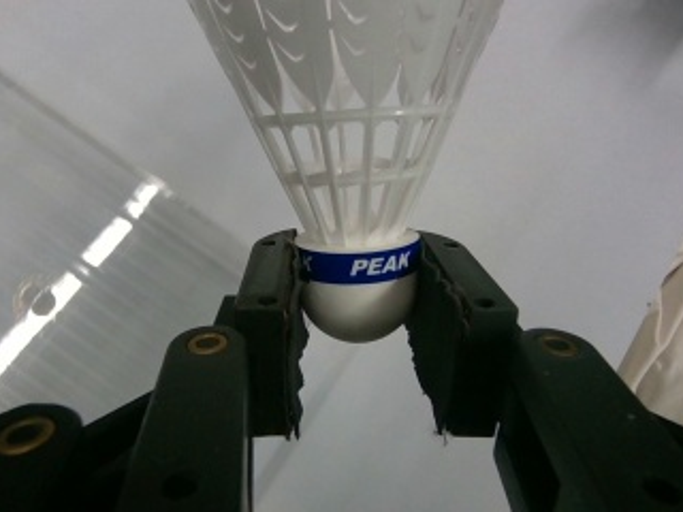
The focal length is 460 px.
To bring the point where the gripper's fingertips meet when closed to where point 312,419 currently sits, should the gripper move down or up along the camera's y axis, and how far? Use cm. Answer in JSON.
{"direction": "down", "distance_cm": 8.6}

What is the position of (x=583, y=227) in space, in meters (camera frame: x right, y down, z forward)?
(0.161, -0.019, 0.319)

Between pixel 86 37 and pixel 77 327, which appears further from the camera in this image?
pixel 86 37

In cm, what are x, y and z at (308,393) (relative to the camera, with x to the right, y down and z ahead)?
(-2.0, 7.9, 26.6)

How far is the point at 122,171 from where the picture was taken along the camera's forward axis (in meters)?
0.27

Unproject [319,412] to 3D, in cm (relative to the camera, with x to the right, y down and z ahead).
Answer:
(-1.3, 9.0, 26.6)

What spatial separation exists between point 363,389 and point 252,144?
0.16 m

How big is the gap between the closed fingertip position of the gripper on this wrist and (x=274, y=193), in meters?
0.18

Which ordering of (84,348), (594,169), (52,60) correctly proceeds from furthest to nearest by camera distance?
(594,169) → (52,60) → (84,348)

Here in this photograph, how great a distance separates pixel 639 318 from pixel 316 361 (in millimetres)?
216

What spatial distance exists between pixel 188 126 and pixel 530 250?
0.757 feet

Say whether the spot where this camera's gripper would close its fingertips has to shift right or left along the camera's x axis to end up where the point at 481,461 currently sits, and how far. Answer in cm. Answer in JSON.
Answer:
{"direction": "right", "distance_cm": 8.0}

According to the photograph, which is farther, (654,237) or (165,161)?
(654,237)

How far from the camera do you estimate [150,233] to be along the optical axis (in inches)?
10.35

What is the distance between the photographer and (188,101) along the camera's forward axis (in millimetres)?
281

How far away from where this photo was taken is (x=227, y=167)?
0.914 ft

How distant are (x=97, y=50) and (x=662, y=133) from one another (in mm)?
388

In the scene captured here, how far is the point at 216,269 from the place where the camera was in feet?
0.88

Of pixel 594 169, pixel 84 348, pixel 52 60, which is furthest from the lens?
pixel 594 169

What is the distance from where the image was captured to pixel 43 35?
27.0cm

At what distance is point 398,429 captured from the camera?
0.27 m

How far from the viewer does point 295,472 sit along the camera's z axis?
25.8 centimetres

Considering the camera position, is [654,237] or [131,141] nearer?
[131,141]

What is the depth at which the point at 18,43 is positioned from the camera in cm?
26.6

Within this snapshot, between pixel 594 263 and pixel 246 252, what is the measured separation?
0.747ft

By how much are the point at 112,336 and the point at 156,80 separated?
157 millimetres

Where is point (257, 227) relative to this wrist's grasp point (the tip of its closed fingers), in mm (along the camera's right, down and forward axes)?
(-53, -25, 163)
